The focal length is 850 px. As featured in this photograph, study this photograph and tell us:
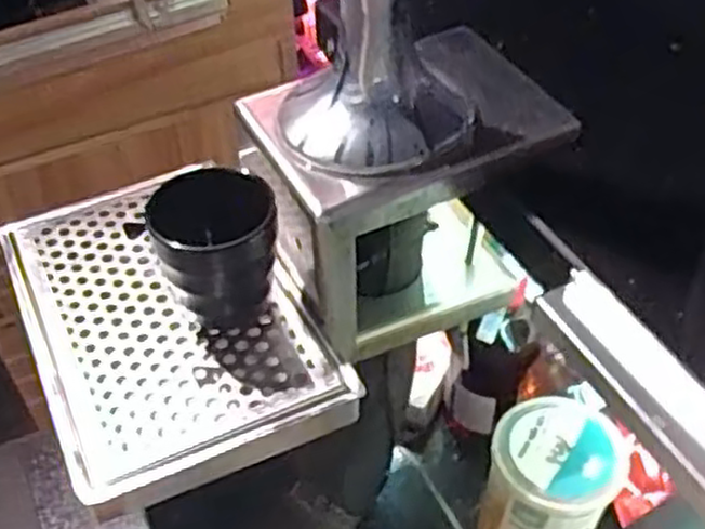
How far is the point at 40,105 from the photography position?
1086 mm

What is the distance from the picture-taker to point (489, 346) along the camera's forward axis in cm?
68.3

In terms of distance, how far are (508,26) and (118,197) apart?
1.056 feet

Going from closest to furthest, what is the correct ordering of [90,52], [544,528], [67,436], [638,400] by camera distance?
[638,400] < [67,436] < [544,528] < [90,52]

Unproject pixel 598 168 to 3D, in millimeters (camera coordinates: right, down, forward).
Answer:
(147, -57, 527)

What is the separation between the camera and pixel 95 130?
1.147 m

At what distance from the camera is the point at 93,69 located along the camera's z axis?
1.099m

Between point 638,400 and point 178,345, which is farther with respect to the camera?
point 178,345

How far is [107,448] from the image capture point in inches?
18.19

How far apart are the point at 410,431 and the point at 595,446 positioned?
207 mm

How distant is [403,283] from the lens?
0.587m

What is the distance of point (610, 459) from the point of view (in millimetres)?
579

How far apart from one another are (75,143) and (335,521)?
719 mm

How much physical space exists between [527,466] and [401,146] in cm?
24.0

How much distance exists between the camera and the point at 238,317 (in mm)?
507

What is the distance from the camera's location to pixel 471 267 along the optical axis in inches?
24.15

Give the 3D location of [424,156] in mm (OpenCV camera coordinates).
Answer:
(40, -61, 494)

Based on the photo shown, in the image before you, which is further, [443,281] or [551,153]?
[443,281]

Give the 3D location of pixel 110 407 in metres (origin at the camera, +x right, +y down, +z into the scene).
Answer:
(-0.141, 0.083, 0.481)

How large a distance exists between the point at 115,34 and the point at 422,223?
2.227 ft

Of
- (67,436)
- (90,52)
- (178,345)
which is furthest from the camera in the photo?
(90,52)

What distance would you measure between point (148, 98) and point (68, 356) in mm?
734

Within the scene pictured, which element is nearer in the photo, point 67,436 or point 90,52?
point 67,436
